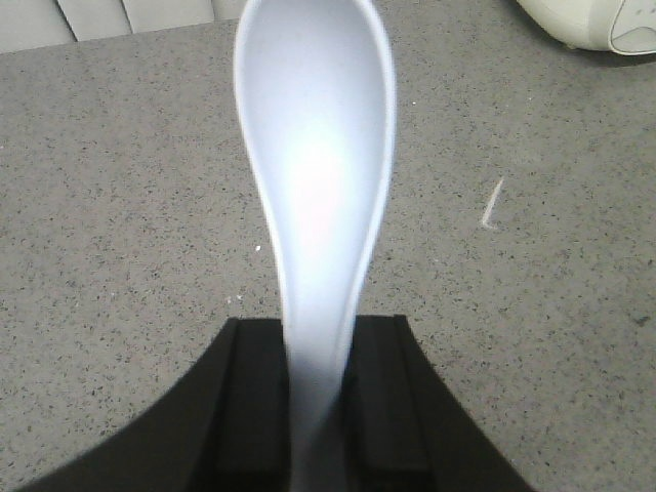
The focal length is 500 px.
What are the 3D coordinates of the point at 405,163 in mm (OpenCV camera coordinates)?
(82, -56, 462)

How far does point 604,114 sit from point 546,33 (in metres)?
0.125

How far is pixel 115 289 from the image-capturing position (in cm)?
39.3

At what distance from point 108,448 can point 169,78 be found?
50.7 centimetres

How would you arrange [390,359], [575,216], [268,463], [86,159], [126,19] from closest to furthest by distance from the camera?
[268,463] < [390,359] < [575,216] < [86,159] < [126,19]

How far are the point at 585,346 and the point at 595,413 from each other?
4.6 centimetres

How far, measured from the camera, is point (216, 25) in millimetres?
575

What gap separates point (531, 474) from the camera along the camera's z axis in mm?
321

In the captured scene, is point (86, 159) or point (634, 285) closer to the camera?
point (634, 285)

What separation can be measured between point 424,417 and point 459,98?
47.1cm

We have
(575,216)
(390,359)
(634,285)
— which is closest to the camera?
(390,359)

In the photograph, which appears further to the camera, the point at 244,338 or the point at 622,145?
the point at 622,145

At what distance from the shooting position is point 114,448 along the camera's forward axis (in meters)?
0.069

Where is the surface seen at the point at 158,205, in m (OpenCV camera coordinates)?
(-0.135, -0.017, 0.437)

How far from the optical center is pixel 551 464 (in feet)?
1.063

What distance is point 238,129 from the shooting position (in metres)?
0.486

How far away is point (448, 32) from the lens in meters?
0.566

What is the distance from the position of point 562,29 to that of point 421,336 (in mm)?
357

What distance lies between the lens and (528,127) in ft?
1.591

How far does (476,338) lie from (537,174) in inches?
6.78

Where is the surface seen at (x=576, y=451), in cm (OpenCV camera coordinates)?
(16.7, 14.5, 32.8)

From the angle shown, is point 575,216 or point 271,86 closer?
point 271,86

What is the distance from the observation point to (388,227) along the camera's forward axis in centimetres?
42.4
